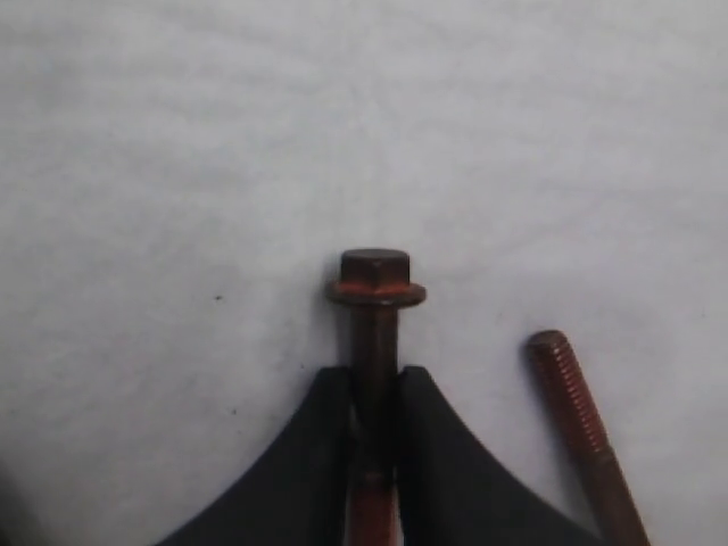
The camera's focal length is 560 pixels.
[request] What distance separates pixel [477, 428] from the camera? Use inches. A rough figure will do.
[reply] 5
[request] camera to pixel [251, 167] distance pls
Use inches. A rough figure will do.
[reply] 4
[request] Compare the depth of pixel [362, 266] and pixel [433, 365]; which is closer to the camera?
[reply] pixel [362, 266]
[request] Find the distance between pixel [341, 182] and the camera. Use inches. A rough figure will do.
[reply] 5
[request] Is pixel [379, 55] more distant from the camera than 2 inches? (yes/no)
[reply] yes
[request] If I'm looking through this camera, how far away is pixel [238, 281]? Use inches. A rough figure will do.
[reply] 4
